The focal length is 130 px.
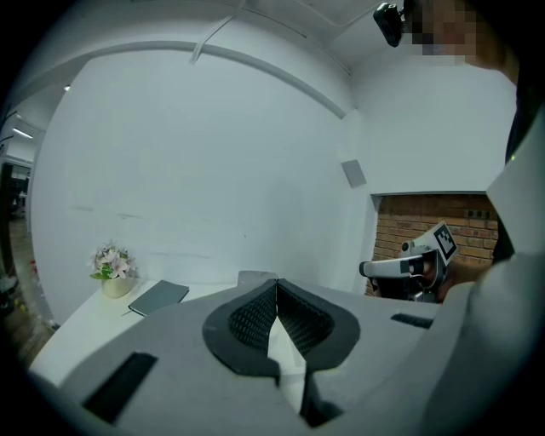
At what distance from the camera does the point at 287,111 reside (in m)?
0.692

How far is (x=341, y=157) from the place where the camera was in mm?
920

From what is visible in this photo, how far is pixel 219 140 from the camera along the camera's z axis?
21.37 inches

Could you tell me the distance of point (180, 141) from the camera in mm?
465

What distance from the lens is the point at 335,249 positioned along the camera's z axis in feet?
3.047

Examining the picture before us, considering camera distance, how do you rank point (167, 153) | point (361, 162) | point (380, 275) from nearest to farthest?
point (380, 275)
point (167, 153)
point (361, 162)

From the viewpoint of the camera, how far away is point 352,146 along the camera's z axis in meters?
0.900

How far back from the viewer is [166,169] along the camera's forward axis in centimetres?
45.3

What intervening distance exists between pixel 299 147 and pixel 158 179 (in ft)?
2.554

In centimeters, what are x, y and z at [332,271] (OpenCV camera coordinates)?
(47.6, 43.6, 93.6)

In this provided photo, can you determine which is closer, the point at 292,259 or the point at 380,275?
the point at 380,275

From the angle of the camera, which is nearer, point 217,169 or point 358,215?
point 217,169

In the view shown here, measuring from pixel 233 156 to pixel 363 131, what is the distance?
117.0 centimetres

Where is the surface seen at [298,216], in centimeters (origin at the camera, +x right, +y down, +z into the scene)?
(15.1, -0.2, 76.1)

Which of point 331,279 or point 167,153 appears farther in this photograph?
point 331,279

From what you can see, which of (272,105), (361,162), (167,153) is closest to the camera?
(167,153)

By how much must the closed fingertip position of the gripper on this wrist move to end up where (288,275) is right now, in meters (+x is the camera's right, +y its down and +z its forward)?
(0.085, 0.308, 0.641)

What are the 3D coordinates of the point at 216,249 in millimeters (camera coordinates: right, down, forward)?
(-268, 156, 571)

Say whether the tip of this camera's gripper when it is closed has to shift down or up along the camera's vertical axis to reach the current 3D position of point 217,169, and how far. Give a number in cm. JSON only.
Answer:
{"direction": "up", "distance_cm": 27.5}

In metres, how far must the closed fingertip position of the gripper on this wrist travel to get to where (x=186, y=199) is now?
0.570

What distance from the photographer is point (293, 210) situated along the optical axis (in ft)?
2.442

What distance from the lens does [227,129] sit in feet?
1.820

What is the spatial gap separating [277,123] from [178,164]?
0.584 meters

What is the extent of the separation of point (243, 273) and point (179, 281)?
12.40 inches

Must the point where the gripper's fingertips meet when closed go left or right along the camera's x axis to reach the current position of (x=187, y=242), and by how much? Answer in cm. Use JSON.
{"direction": "left", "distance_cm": 39.3}

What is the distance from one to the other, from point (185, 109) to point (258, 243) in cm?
79.3

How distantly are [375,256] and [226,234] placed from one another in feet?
3.831
